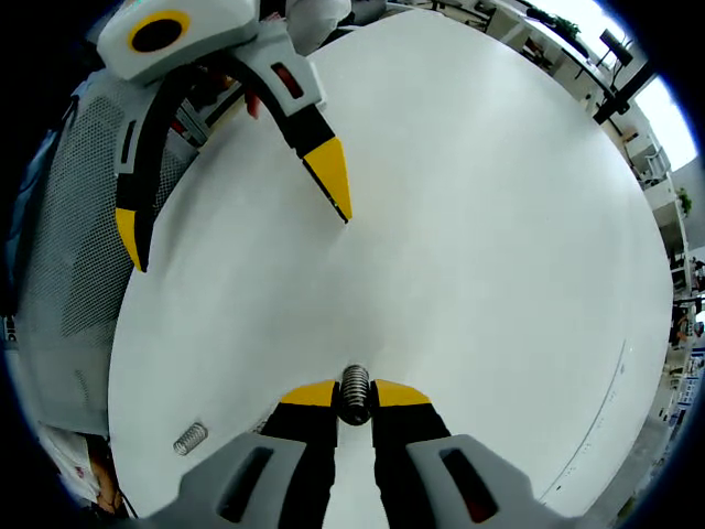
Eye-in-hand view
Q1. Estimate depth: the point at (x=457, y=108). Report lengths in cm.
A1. 17.4 centimeters

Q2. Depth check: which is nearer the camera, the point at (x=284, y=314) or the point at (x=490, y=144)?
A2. The point at (x=284, y=314)

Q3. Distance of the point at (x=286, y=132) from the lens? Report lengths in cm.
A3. 9.8 centimeters

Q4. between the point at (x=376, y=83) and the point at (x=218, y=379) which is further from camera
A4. The point at (x=376, y=83)

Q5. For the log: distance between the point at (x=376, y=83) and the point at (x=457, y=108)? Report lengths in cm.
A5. 8.6 centimeters

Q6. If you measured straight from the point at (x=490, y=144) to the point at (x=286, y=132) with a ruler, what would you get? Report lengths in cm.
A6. 18.5 centimeters

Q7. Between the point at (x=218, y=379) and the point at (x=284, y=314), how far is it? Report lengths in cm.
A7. 7.7 centimeters

